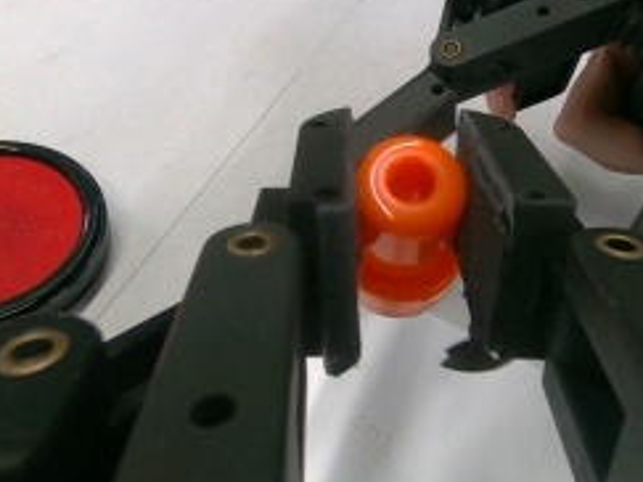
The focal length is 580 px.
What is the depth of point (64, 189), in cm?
18.7
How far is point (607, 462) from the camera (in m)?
0.07
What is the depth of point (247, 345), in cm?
6.1
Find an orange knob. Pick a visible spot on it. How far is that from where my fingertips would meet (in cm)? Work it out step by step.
Where the fingertips would meet: pixel (390, 189), depth: about 10.8 cm
Orange knob: pixel (408, 173), depth: about 10.6 cm
Ahead = object depth - fingertip depth = 10.6 - 10.8 = -0.2 cm
Right of the fingertips: about 0.3 cm
Down from the fingertips: about -0.3 cm
Total distance = sqrt(ahead^2 + right^2 + down^2) = sqrt((-0.2)^2 + 0.3^2 + (-0.3)^2) = 0.5 cm
